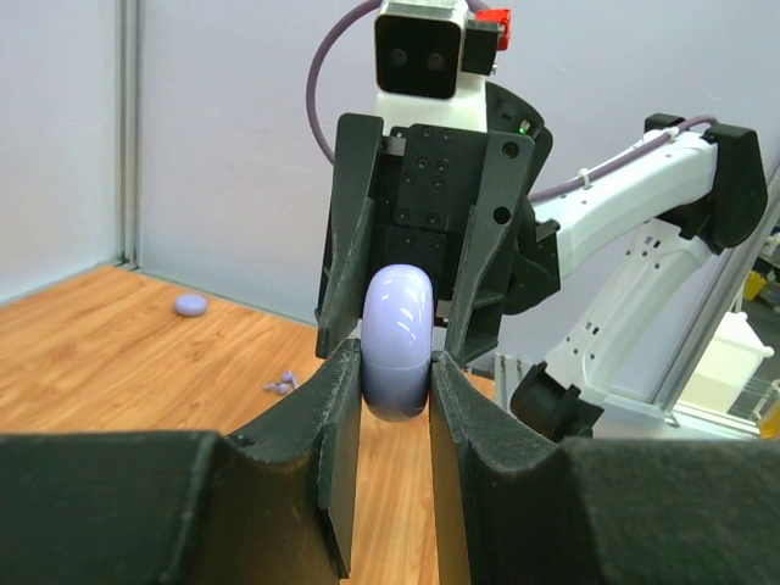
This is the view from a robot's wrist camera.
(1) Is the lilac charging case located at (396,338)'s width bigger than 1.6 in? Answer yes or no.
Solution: no
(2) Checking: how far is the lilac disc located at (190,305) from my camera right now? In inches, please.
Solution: It's 29.5 in away.
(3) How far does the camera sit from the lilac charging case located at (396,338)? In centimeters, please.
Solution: Approximately 12.7 cm.
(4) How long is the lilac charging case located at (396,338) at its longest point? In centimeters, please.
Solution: Maybe 4.6 cm.
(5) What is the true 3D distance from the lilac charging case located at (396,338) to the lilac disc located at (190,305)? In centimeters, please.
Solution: ~70.4 cm
